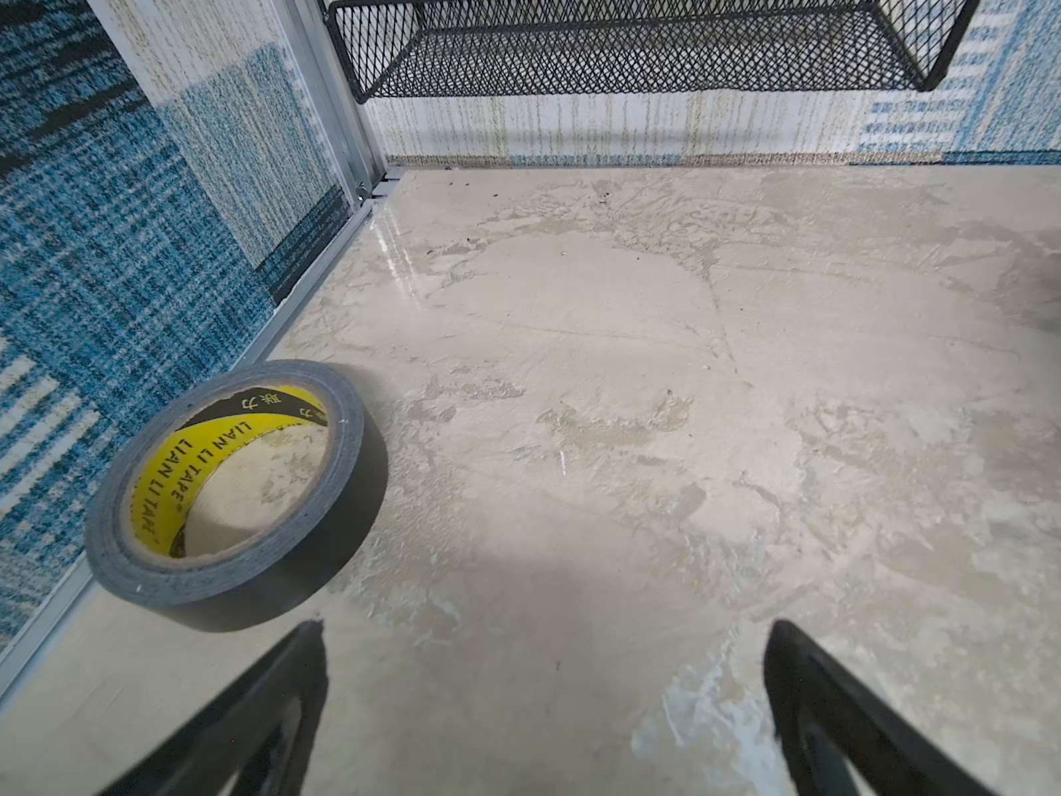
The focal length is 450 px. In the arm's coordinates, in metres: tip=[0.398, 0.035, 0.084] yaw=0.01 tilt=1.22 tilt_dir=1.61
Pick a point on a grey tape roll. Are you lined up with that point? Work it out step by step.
Grey tape roll: pixel (229, 490)
Where the gripper would land, going straight down: (565, 702)
Offset right in the picture ≈ -0.151 m
Offset up in the picture ≈ 0.079 m
Picture right, in the arm's axes = (cos(yaw), sin(yaw)) = (cos(0.01), sin(0.01)) = (1.000, 0.010)
Picture up, in the arm's axes = (-sin(yaw), cos(yaw)) = (-0.010, 1.000)
Move = offset right * picture right + offset up * picture up = -0.151 * (1.000, 0.010) + 0.079 * (-0.010, 1.000) = (-0.152, 0.077) m
Goal = tip + move = (0.398, 0.035) + (-0.152, 0.077) = (0.246, 0.112) m
Distance to move = sqrt((-0.152)^2 + 0.077^2) = 0.170 m
Lined up (within 0.02 m)? 0.170 >= 0.02, so no
